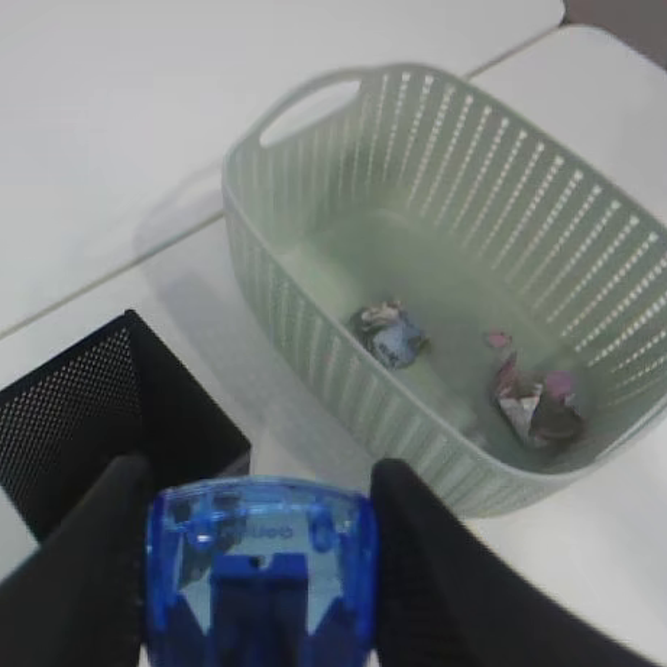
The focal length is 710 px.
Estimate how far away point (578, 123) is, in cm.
49.5
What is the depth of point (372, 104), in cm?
38.9
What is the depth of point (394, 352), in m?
0.372
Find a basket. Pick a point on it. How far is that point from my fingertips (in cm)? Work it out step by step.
Where the fingertips would meet: at (260, 511), depth ≈ 12.0 cm
Basket: at (421, 194), depth ≈ 42.1 cm
Ahead = object depth - fingertip depth = 42.1 - 12.0 = 30.1 cm
Right of the fingertips ≈ 10.1 cm
Down from the fingertips ≈ -10.8 cm
Distance = √(ahead² + right² + down²) = √(30.1² + 10.1² + (-10.8)²) = 33.5 cm
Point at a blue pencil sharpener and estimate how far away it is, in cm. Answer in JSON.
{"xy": [261, 563], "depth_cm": 10.7}
